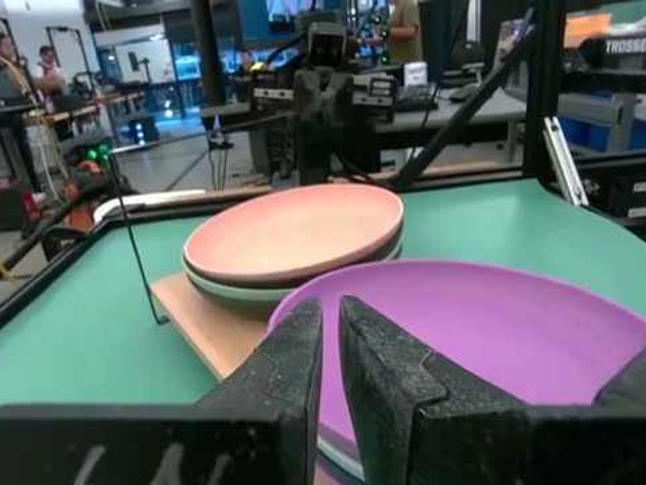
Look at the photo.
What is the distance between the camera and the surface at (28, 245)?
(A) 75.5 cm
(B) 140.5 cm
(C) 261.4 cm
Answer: C
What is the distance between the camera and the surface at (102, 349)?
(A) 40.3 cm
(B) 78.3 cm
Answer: A
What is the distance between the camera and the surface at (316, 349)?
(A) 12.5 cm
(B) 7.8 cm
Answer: B
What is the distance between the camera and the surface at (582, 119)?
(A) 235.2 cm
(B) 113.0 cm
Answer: A
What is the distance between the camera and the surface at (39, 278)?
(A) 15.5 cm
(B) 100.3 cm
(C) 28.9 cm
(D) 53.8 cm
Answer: D
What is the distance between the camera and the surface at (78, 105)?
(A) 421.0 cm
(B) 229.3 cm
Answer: A
